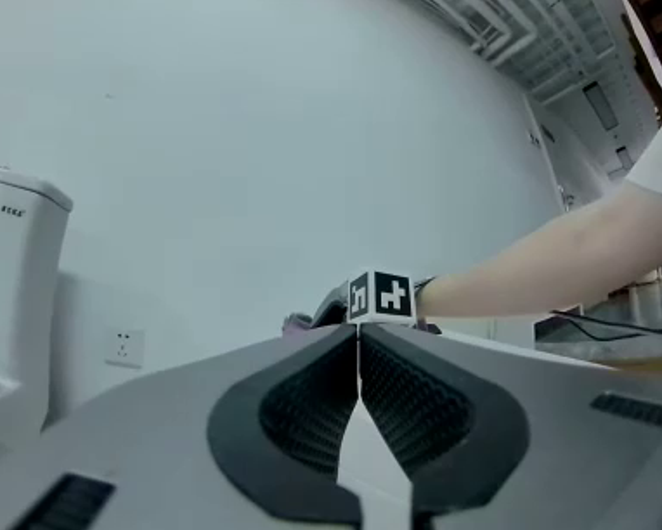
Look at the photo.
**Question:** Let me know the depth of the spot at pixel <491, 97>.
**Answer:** 1484 millimeters

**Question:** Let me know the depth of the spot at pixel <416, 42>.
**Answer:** 1185 millimeters

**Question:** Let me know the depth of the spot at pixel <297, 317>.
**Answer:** 471 millimeters

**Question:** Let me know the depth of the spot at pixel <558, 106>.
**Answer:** 2115 millimeters

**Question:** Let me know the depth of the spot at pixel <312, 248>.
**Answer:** 746 millimeters

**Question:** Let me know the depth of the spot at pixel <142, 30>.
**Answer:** 548 millimeters

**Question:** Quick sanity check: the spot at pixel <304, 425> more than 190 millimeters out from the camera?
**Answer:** No

